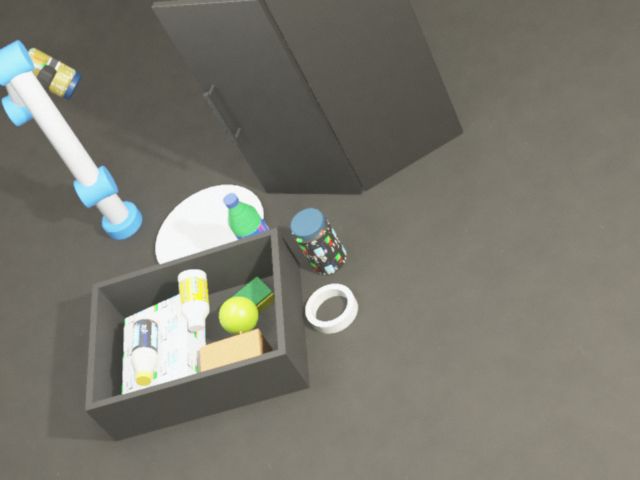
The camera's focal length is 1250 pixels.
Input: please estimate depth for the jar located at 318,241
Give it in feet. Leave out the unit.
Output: 7.8
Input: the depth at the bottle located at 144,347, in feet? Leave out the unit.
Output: 7.7
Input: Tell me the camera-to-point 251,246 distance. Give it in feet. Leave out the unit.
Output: 8.0
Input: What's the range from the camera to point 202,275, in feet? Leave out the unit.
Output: 7.9
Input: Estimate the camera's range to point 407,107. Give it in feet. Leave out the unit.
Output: 8.0
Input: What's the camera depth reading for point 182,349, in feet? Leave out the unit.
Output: 7.7
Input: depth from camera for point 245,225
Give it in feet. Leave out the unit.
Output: 7.9
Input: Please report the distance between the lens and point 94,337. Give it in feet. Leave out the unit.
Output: 7.9
